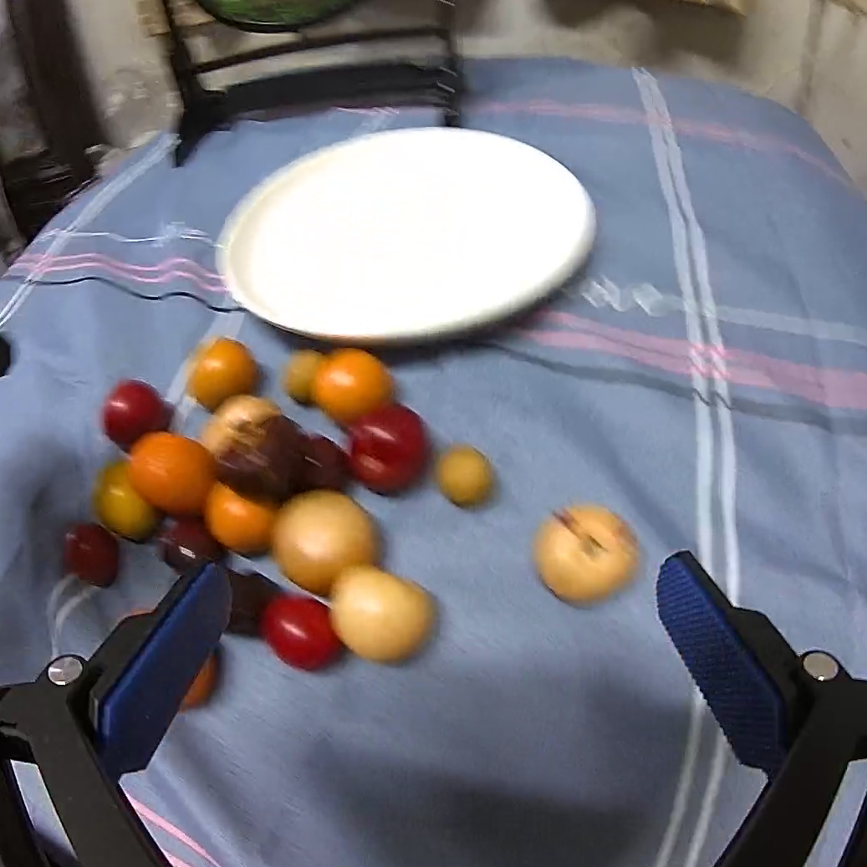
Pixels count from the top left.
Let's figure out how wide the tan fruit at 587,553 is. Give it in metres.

0.041m

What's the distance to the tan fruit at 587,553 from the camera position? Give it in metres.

0.192m

